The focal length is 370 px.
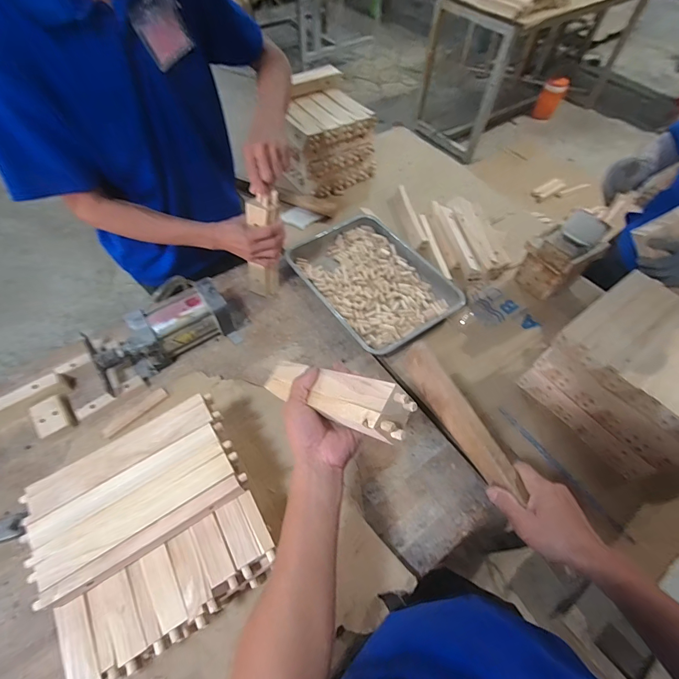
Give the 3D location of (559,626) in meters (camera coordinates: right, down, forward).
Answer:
(0.687, 0.896, 1.146)

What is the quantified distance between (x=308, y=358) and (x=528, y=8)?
229.7 cm

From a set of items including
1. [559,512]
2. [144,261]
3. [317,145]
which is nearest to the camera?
[559,512]

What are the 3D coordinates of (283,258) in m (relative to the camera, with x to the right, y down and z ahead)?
(-0.142, -0.204, 0.925)

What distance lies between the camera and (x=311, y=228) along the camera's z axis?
105.5 cm

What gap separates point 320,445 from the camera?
0.436 m

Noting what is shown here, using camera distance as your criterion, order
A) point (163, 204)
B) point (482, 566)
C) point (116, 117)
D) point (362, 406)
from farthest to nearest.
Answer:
point (482, 566) → point (163, 204) → point (116, 117) → point (362, 406)

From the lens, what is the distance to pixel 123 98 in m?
0.615

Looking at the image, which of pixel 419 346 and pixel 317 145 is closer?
pixel 419 346

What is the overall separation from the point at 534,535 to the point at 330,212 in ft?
2.940

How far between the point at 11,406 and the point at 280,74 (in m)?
0.820

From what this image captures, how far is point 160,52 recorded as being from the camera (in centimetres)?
62.0

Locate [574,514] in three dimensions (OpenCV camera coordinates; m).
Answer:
(0.296, 0.220, 0.464)

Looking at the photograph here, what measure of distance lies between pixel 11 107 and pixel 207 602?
0.744m

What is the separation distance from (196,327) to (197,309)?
3.8cm

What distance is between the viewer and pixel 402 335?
826mm

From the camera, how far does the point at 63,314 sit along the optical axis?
1801 millimetres

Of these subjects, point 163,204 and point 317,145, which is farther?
point 317,145

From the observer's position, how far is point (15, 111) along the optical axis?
0.541 m

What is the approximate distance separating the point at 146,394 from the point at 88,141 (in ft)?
1.516

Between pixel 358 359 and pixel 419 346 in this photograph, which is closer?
pixel 419 346

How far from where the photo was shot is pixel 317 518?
399 mm

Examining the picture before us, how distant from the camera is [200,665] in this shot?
517 mm
